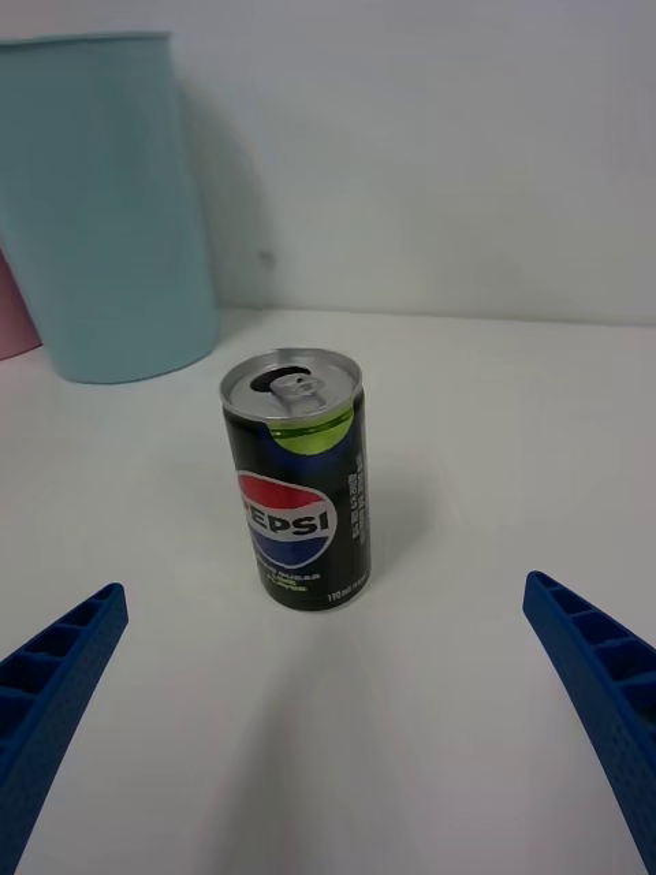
(1) How long is the can at its longest point? Tell me briefly.
Solution: close to 0.112 m
(2) From this vantage point, how far off is the can? Tell me briefly.
Solution: Somewhere near 0.192 m.
(3) Not the length, the width: how wide is the can? Tell me briefly.
Solution: Maybe 0.049 m.
